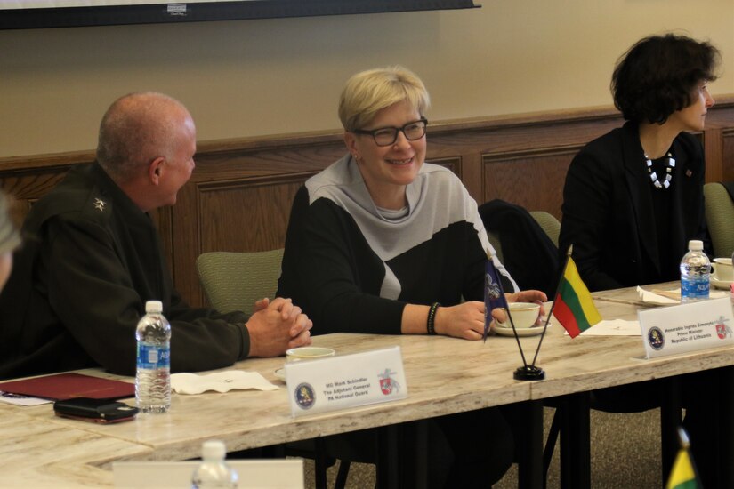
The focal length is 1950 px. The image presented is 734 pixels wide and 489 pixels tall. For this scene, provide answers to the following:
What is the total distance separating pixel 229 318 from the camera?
5.06 meters

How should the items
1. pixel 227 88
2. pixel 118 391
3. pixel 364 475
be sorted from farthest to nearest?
pixel 227 88
pixel 364 475
pixel 118 391

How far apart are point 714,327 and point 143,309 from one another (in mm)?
1343

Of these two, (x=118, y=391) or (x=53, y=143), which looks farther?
(x=53, y=143)

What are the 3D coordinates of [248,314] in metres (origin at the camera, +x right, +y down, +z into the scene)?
(-0.35, 0.20, 5.74)

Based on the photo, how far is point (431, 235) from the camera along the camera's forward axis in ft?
18.7

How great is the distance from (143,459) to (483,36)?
6.46 m

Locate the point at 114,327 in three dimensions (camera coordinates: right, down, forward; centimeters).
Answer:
(-55, 18, 427)

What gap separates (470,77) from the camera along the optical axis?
9560 mm

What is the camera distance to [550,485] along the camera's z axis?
6.88 m

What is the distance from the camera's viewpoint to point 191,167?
4.82 meters

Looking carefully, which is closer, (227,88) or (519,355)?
(519,355)

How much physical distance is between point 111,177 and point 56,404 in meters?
1.00

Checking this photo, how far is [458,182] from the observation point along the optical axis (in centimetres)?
580

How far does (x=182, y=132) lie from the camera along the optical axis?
4.75 meters

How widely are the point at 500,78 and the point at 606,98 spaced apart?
81 cm

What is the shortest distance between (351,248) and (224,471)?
10.7ft

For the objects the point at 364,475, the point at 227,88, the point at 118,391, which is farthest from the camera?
the point at 227,88

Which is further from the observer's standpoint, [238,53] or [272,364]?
[238,53]

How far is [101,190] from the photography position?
4.62 m

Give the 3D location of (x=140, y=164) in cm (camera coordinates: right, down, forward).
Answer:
(-54, -19, 467)

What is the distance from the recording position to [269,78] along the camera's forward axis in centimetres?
866

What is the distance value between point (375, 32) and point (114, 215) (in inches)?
181
